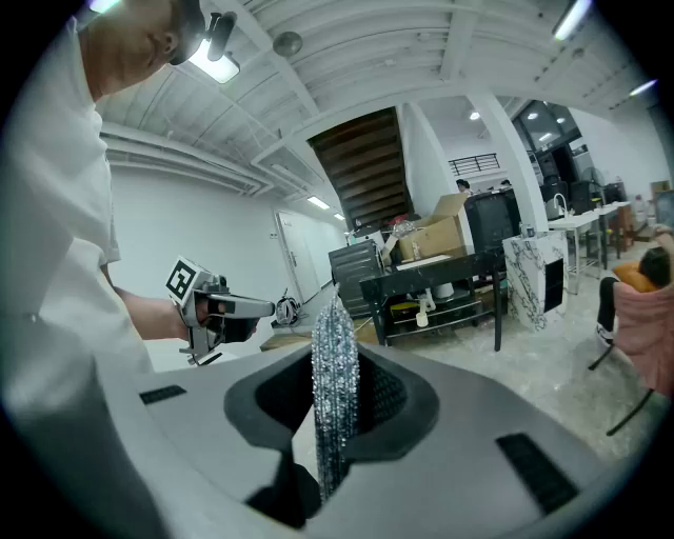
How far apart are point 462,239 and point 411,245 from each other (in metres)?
0.657

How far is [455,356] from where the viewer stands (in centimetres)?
109.1

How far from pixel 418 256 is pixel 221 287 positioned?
1490 millimetres

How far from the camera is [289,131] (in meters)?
1.654

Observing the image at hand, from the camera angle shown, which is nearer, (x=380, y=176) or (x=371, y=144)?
(x=371, y=144)

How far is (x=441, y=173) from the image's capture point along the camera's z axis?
4.774ft

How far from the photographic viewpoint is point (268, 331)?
2.205 meters

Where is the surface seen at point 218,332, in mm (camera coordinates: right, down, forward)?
(-202, 112, 222)

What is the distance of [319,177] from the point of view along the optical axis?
2864 millimetres

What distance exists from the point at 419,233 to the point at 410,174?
1.907 m

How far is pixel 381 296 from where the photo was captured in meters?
1.090

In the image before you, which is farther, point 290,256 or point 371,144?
point 290,256

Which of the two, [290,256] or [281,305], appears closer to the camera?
[281,305]

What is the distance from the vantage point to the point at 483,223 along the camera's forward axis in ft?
4.552

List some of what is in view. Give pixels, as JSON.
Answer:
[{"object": "silvery mesh scrubber", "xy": [335, 363]}]

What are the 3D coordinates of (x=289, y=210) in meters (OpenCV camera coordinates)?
(-1.146, -1.332, 3.578)

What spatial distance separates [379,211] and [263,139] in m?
2.552

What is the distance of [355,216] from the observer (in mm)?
3343
